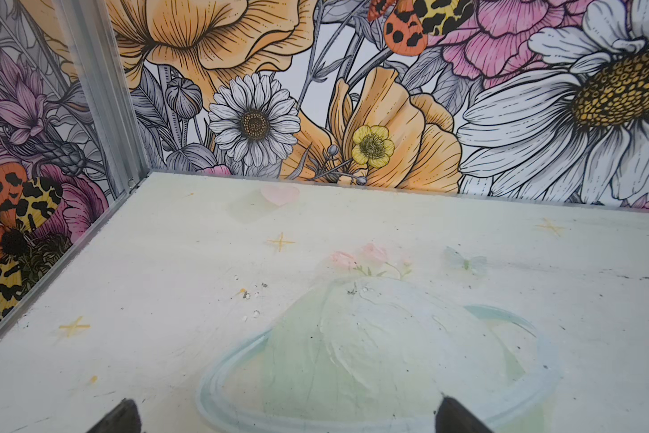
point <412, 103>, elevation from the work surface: 10 cm.
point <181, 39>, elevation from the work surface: 15 cm.
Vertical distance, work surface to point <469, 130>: 7 cm.
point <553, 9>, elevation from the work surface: 19 cm.
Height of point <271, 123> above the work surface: 6 cm.
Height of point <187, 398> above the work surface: 0 cm.
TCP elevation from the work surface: 11 cm.
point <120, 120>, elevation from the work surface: 6 cm.
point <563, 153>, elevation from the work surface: 5 cm.
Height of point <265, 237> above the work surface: 0 cm.
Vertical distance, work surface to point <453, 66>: 14 cm.
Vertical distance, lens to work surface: 21 cm.
